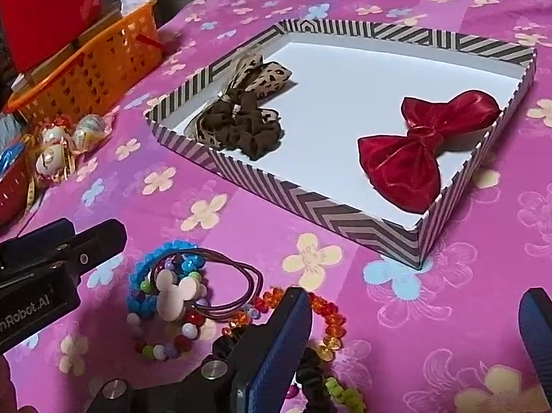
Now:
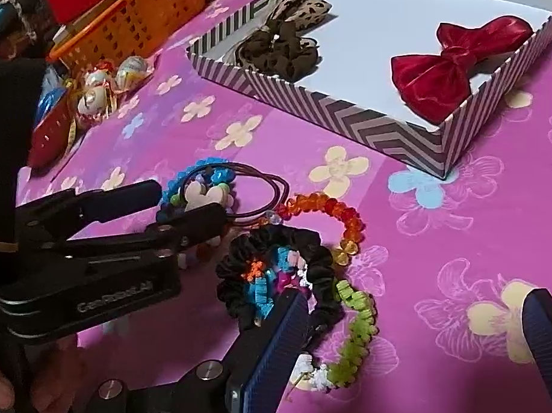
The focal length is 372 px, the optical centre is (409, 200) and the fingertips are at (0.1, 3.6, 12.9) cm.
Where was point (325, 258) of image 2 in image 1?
[312, 359]
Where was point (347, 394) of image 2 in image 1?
out of view
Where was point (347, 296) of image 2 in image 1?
[337, 394]
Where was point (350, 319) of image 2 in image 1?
out of view
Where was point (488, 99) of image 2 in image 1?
[459, 184]
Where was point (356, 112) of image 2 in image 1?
[329, 205]
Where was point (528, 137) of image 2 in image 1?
[498, 220]
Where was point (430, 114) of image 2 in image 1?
[401, 200]
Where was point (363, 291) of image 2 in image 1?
[351, 387]
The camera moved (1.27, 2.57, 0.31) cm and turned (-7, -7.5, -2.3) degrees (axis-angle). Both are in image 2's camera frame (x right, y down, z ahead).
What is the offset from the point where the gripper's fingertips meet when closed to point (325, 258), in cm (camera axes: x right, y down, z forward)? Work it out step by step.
Same point in image 1: (312, 359)
Lens distortion: too large to triangulate
Depth ~ 16.8 cm
Right of the camera = (x - centre x) * depth / focal length = (325 - 409) * 16.8 / 372 = -3.8 cm
Down from the camera = (y - centre y) * depth / focal length = (258 - 200) * 16.8 / 372 = 2.6 cm
From the fingertips = (right, down, depth) - fingertips = (-3.8, 2.6, 16.8) - (0.1, 3.6, 12.9) = (-3.9, -1.0, 3.9) cm
Between the fingers? no
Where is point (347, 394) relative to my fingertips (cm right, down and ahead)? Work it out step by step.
Same point in image 1: out of view, so can't triangulate
Depth ~ 14.5 cm
Right of the camera ~ -2.7 cm
Down from the camera ~ 8.5 cm
From the fingertips = (right, down, depth) - fingertips = (-2.7, 8.5, 14.5) - (0.1, 3.6, 12.9) = (-2.8, 4.9, 1.6) cm
Between the fingers? no
